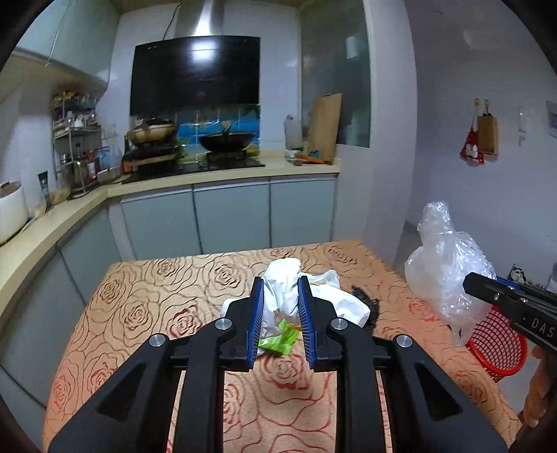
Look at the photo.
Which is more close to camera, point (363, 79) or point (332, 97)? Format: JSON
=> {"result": "point (363, 79)"}
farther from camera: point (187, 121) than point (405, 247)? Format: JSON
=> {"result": false}
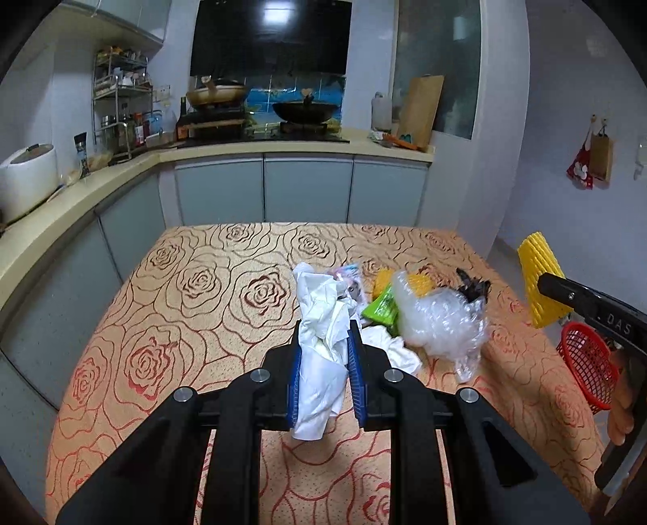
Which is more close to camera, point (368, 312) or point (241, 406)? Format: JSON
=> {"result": "point (241, 406)"}
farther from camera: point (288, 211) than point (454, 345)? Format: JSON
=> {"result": true}
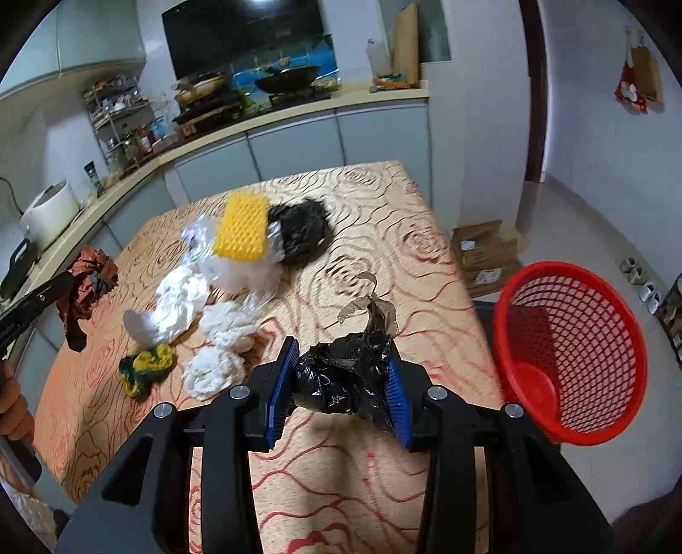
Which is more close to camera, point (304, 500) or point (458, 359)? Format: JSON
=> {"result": "point (304, 500)"}
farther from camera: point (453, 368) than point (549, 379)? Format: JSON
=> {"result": false}
